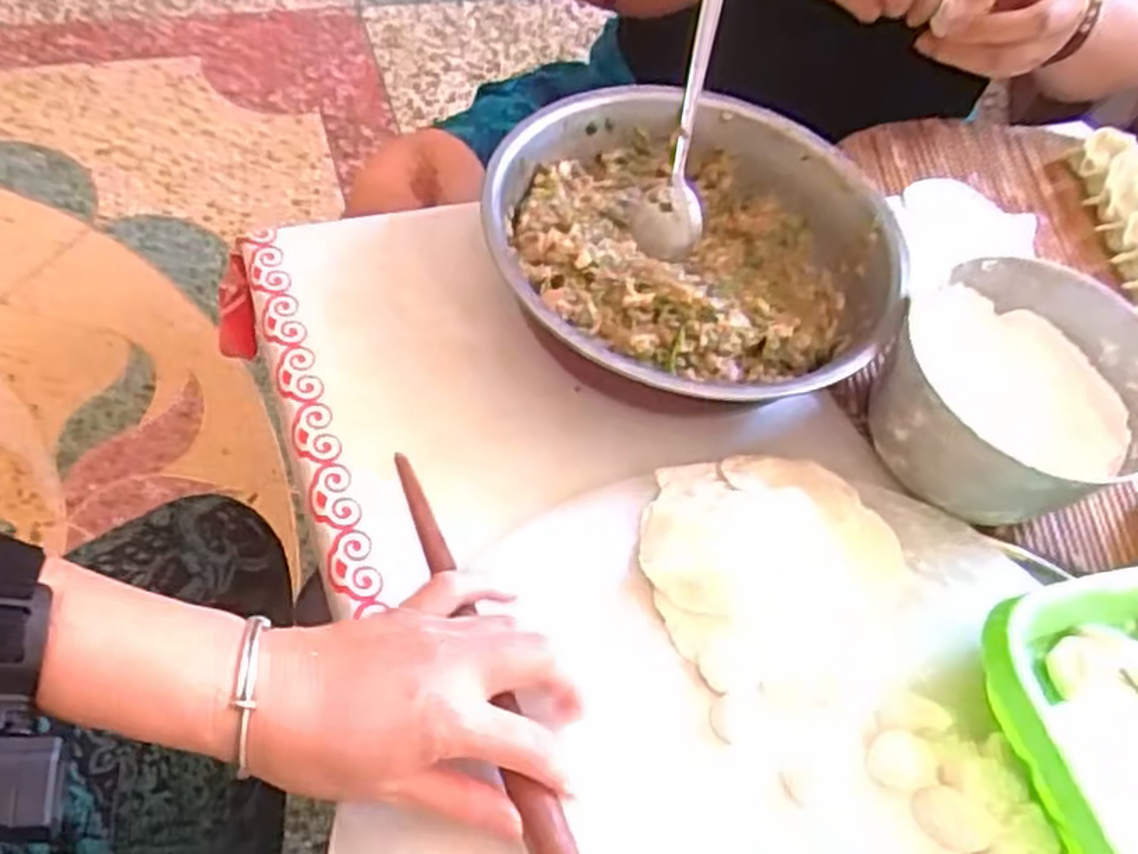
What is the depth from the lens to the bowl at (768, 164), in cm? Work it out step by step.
Edges: (485, 244), (904, 244)
True size across the line of sight ≈ 25.4 cm
Size in pixels = 904 − 485 = 419 px
Focal length ≈ 890 px
Depth = focal length × true size ÷ size in pixels = 890 × 25.4 ÷ 419 = 54.0 cm
